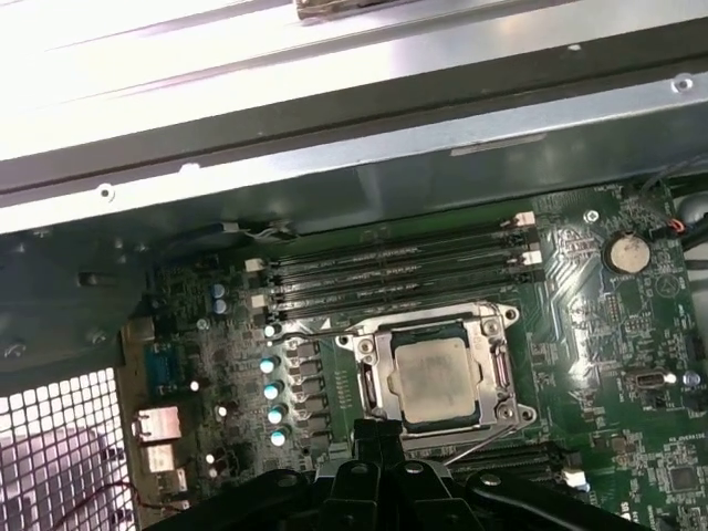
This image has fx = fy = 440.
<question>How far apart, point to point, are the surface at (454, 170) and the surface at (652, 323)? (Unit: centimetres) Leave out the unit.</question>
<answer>15.5</answer>
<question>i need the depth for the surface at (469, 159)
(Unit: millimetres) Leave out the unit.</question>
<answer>156</answer>
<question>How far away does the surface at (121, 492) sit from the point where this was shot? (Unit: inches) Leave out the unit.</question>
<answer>8.5</answer>
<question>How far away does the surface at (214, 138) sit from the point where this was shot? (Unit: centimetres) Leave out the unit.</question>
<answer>10.6</answer>
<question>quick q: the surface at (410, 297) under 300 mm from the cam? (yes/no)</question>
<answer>Yes.</answer>
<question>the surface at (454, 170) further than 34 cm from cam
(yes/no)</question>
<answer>No.</answer>
